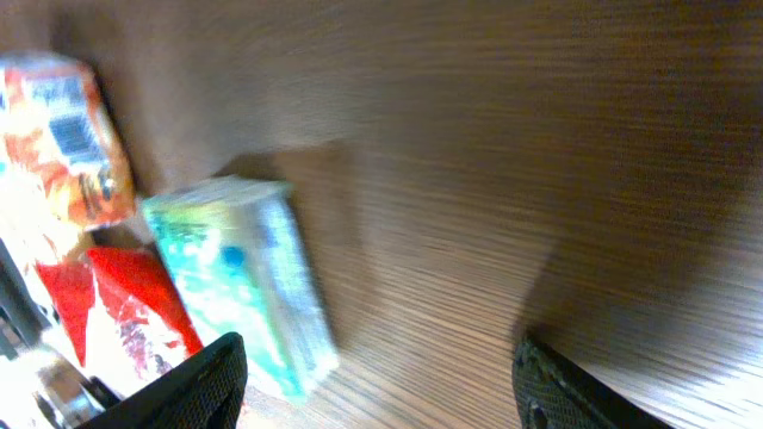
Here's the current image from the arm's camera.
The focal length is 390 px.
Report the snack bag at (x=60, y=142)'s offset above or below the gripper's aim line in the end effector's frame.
up by 3.1 centimeters
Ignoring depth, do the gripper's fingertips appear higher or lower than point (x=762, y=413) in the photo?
higher
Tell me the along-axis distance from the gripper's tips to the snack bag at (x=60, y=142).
roughly 8.8 centimeters
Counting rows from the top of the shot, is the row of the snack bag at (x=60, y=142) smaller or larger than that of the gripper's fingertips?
smaller
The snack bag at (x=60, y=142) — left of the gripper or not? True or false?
true
